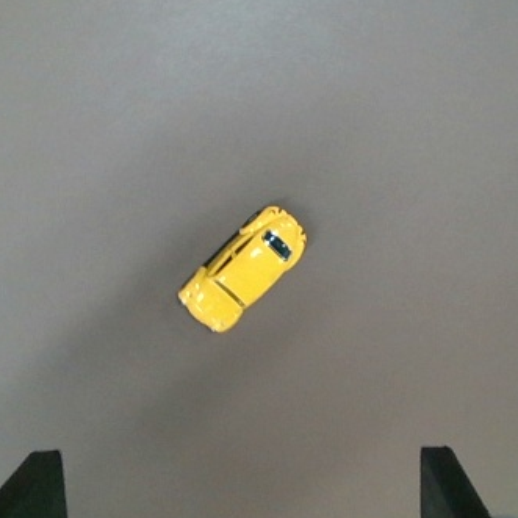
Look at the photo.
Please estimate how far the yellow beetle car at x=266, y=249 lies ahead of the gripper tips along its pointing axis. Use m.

0.289 metres

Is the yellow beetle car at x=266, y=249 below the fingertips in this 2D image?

no

